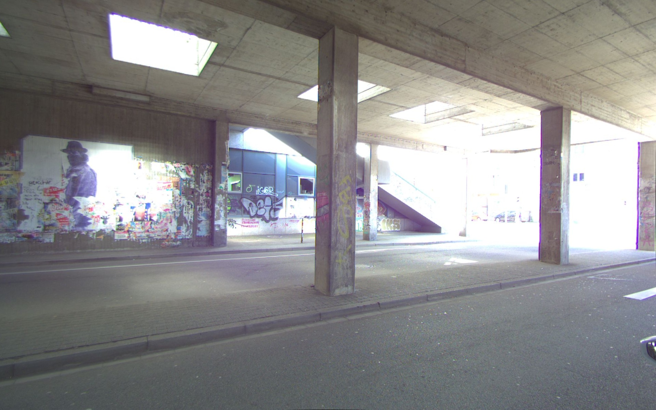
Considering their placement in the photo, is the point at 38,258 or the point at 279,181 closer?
the point at 38,258

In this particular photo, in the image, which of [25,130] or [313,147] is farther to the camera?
[25,130]

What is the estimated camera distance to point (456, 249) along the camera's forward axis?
477 inches

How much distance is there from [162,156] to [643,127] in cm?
1713

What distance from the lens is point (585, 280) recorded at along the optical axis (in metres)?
7.10

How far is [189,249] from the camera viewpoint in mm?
10873

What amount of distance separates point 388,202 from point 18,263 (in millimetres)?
16961

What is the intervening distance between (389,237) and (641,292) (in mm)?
10421

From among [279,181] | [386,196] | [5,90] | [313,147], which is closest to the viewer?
[313,147]

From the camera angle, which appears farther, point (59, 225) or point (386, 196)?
point (386, 196)

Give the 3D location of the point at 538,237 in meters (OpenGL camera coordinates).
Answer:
(5.75, -0.80, -9.29)

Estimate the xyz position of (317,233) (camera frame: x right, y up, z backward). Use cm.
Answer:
(-22, -41, -546)

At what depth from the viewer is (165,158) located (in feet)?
37.8

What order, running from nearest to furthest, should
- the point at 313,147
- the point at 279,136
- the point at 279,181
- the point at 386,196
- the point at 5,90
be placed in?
the point at 313,147 → the point at 5,90 → the point at 279,136 → the point at 279,181 → the point at 386,196

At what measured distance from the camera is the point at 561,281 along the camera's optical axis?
690cm

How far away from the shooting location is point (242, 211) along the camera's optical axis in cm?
1648

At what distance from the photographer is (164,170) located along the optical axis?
37.9 feet

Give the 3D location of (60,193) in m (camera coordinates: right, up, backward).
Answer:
(-8.08, 0.39, -10.06)

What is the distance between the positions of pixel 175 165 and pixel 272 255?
4800 mm

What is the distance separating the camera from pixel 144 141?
11.2 meters

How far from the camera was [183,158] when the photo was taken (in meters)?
11.8

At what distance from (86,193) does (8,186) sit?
181 centimetres

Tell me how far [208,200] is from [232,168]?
13.7 ft
